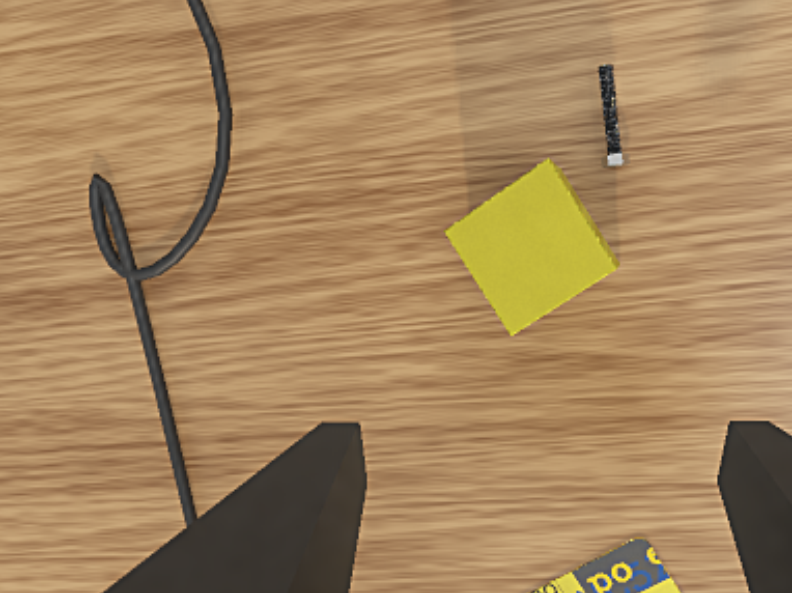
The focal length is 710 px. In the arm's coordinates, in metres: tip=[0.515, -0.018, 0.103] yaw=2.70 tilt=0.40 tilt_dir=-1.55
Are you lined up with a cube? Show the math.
Cube: pixel (531, 247)
Going straight down, the gripper lands at: (566, 397)
Offset right in the picture ≈ -0.005 m
Offset up in the picture ≈ 0.042 m
Picture right, in the arm's axes = (cos(yaw), sin(yaw)) = (cos(2.70), sin(2.70)) = (-0.904, 0.427)
Picture up, in the arm's axes = (-sin(yaw), cos(yaw)) = (-0.427, -0.904)
Move = offset right · picture right + offset up · picture up = -0.005 · (-0.904, 0.427) + 0.042 · (-0.427, -0.904) = (-0.013, -0.040) m
New position = tip + move = (0.515, -0.018) + (-0.013, -0.040) = (0.502, -0.058) m
Distance to move = √((-0.013)² + (-0.040)²) = 0.042 m
Lined up (within 0.02 m)? 0.042 ≥ 0.02, so no
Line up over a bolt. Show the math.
Bolt: pixel (610, 119)
Going straight down, the gripper lands at: (566, 397)
Offset right in the picture ≈ 0.011 m
Offset up in the picture ≈ 0.074 m
Picture right, in the arm's axes = (cos(yaw), sin(yaw)) = (cos(2.70), sin(2.70)) = (-0.904, 0.427)
Picture up, in the arm's axes = (-sin(yaw), cos(yaw)) = (-0.427, -0.904)
Move = offset right · picture right + offset up · picture up = 0.011 · (-0.904, 0.427) + 0.074 · (-0.427, -0.904) = (-0.042, -0.062) m
New position = tip + move = (0.515, -0.018) + (-0.042, -0.062) = (0.473, -0.080) m
Distance to move = √((-0.042)² + (-0.062)²) = 0.075 m
Lined up before moving (within 0.02 m)? 0.075 ≥ 0.02, so no
